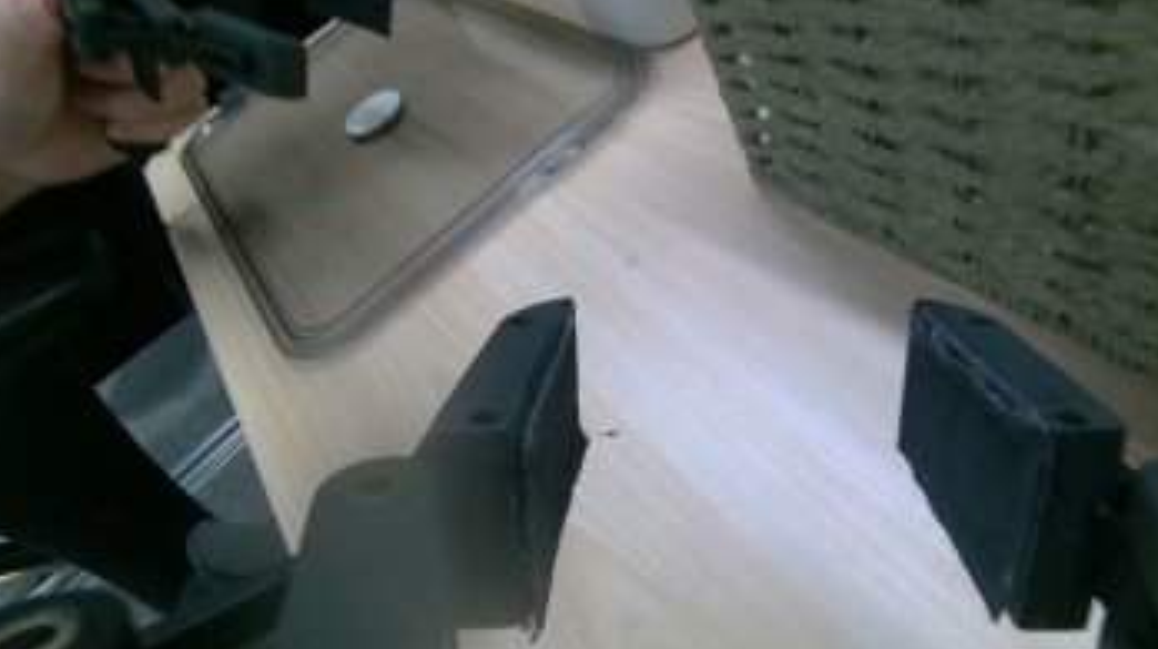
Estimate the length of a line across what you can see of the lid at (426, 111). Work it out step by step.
Real span ≈ 20.5 cm
Endpoints: (238, 262), (545, 17)
Span in pixels = √((545 − 238)² + (262 − 17)²) = 393 px
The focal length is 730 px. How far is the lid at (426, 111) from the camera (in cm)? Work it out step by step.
Depth = focal length × real span ÷ span in pixels = 730 × 20.5 ÷ 393 = 38.1 cm
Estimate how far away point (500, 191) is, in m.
0.311
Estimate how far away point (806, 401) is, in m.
0.202
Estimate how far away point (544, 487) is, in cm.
7.9
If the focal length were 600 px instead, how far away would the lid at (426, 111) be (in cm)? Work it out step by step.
Depth = focal length × real span ÷ span in pixels = 600 × 20.5 ÷ 393 = 31.3 cm
